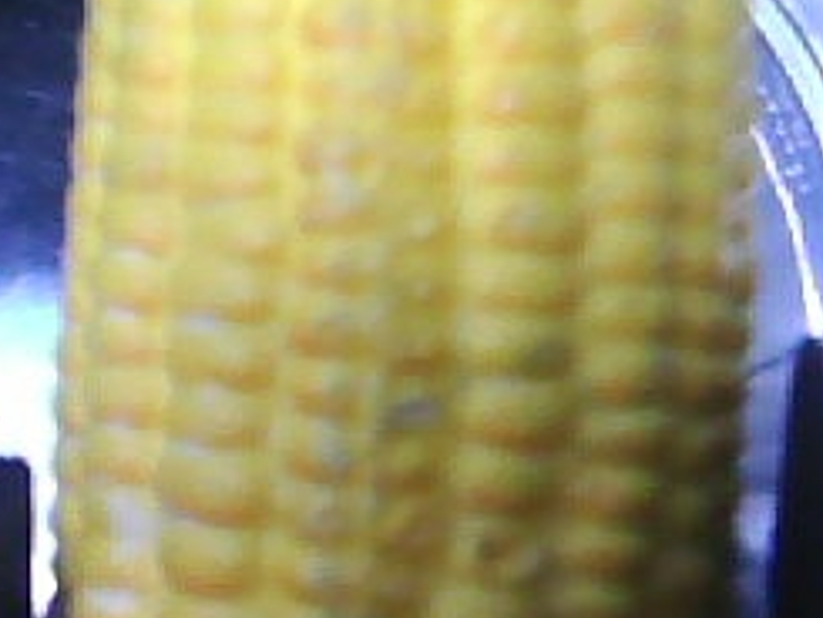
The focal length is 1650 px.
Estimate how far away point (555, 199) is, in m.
0.093
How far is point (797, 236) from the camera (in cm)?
18.6
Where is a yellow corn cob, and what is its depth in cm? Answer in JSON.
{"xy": [411, 250], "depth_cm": 9.3}
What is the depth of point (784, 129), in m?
0.188
